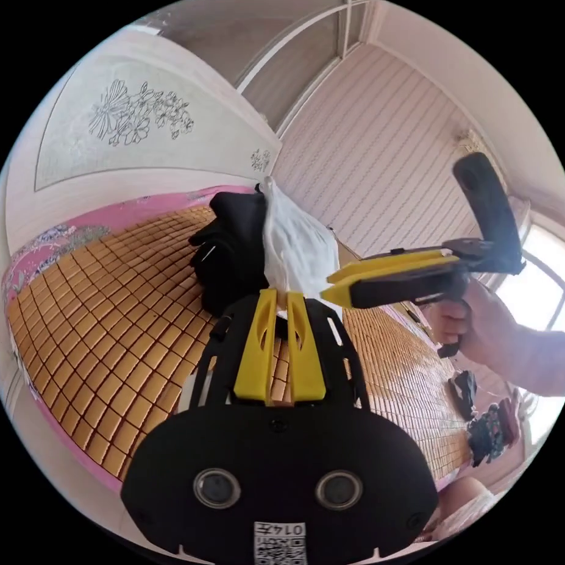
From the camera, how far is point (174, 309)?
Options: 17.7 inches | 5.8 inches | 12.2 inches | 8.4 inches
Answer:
8.4 inches
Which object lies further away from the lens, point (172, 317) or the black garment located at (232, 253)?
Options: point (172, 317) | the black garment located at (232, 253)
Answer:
point (172, 317)
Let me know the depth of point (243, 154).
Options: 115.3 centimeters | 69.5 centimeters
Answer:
69.5 centimeters
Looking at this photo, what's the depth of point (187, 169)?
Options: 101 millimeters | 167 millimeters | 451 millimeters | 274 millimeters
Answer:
451 millimeters
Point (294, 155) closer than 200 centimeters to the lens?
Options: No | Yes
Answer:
Yes
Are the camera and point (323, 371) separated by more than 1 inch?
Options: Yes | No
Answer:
Yes
